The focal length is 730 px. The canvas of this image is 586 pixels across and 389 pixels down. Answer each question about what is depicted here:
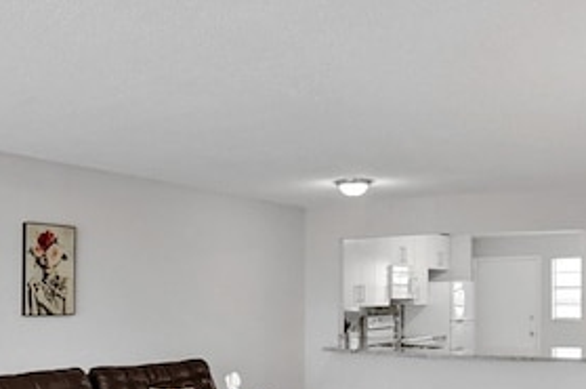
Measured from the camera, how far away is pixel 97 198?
5701mm

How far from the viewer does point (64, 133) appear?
4458 mm

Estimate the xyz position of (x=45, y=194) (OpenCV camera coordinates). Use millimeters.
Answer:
(-1825, 1, 5274)

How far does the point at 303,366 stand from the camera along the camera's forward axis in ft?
26.5

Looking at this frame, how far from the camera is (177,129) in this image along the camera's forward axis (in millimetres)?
4411

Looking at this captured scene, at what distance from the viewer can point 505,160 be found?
5495 millimetres

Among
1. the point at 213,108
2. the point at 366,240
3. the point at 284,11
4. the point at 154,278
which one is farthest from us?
the point at 366,240

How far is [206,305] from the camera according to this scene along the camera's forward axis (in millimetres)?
6723

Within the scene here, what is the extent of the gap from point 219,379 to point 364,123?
3423 millimetres

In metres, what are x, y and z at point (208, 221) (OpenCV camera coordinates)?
(-0.80, 0.27, 6.86)

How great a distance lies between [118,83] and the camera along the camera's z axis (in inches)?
137

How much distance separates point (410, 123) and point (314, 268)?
13.6 feet

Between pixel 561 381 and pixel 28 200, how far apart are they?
4.96 m

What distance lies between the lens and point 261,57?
3.18 m

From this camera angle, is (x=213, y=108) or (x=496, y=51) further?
(x=213, y=108)

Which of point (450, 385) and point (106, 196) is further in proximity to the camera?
point (450, 385)

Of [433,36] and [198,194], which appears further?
[198,194]

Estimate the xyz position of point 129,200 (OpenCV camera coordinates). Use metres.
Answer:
(-1.36, 0.06, 5.99)

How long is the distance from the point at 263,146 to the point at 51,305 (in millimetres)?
1953

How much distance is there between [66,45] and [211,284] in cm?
411

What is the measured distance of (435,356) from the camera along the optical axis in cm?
728

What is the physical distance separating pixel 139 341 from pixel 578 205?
4.11m

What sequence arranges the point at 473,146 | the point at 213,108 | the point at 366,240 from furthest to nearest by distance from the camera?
the point at 366,240
the point at 473,146
the point at 213,108
